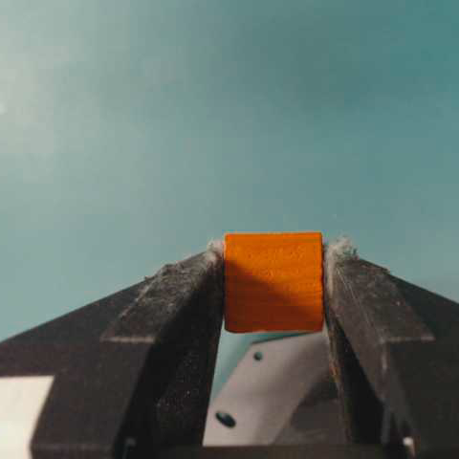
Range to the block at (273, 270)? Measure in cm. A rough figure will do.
15 cm.
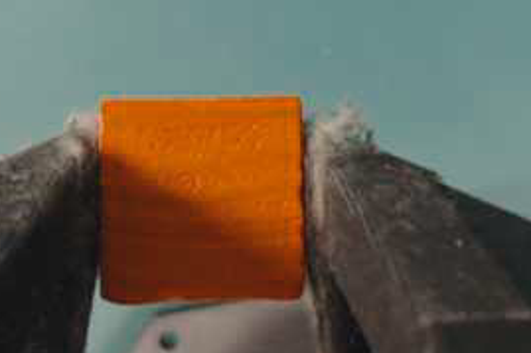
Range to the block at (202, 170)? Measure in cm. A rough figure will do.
15 cm.
